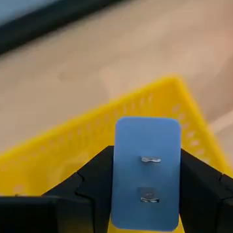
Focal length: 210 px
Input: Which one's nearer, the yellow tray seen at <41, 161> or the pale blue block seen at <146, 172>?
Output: Pretty sure it's the pale blue block.
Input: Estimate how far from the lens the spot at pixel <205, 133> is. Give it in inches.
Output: Close to 5 inches.
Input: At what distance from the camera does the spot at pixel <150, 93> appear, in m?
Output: Its depth is about 0.16 metres.
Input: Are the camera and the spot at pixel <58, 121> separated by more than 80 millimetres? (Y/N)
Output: Y
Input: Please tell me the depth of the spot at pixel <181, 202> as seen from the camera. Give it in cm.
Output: Somewhere near 8 centimetres.
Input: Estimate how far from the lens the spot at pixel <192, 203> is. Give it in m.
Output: The spot at pixel <192, 203> sits about 0.08 metres away.
